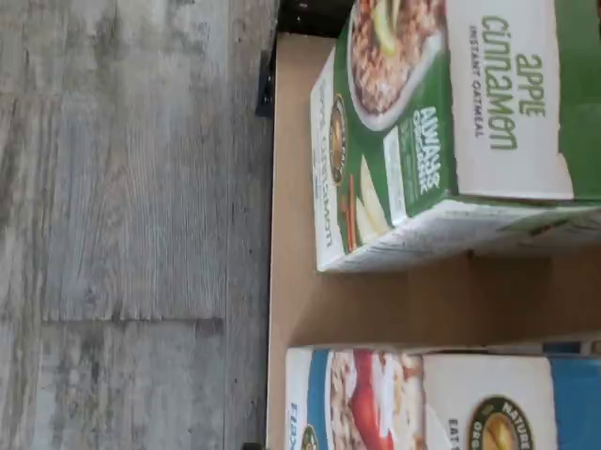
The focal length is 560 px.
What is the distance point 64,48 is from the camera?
0.464m

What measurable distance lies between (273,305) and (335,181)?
0.337ft

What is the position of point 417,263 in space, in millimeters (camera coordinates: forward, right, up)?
(337, 65, -17)

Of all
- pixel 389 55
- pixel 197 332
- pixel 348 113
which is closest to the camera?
pixel 389 55

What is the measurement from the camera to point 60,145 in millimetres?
447

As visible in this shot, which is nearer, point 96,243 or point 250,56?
point 96,243

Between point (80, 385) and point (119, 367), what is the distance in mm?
29

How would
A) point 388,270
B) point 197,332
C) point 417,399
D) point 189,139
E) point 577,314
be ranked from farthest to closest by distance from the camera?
point 189,139 > point 197,332 > point 577,314 > point 388,270 > point 417,399

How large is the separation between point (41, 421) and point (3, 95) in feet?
0.826

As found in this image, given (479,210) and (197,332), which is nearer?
(479,210)

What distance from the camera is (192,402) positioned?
42.3 cm

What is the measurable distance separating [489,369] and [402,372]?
26mm

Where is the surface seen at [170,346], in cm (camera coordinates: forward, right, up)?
(42.9, -10.4, -8.4)

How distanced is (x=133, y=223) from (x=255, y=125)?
0.129 meters

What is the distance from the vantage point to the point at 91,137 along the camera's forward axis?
1.483ft

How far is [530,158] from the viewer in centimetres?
18.9

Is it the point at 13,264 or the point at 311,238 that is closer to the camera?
the point at 311,238

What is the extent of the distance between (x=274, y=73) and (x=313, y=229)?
0.385ft

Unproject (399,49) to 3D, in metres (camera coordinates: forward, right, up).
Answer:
(0.219, 0.035, 0.072)

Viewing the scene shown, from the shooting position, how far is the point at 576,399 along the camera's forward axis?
17.5 centimetres

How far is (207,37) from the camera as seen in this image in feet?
1.592

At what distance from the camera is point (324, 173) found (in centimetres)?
33.8

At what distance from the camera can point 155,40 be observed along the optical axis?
0.477m
